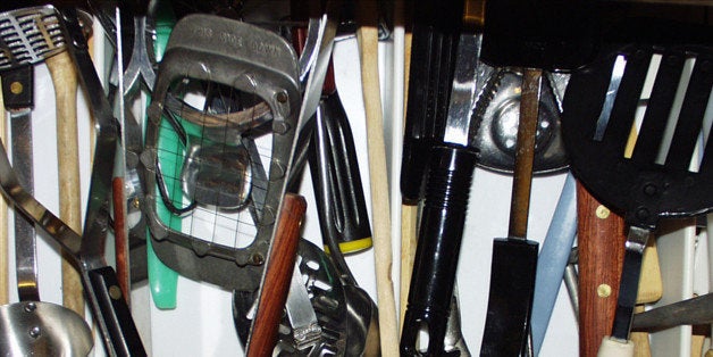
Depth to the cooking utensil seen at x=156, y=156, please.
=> The depth is 72.9 centimetres.
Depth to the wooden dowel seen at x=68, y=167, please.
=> The depth is 76.2 centimetres.
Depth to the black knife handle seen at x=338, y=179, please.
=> The depth is 75.6 centimetres.
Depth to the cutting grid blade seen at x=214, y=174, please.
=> The depth is 74.2 centimetres.
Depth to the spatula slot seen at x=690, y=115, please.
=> The depth is 71.3 centimetres.
